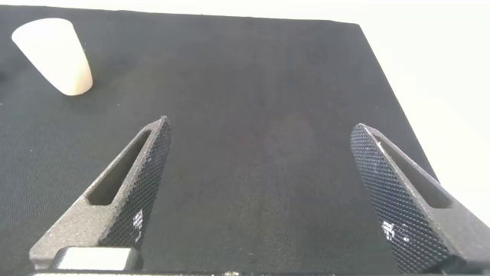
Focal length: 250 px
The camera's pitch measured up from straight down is 40 degrees.
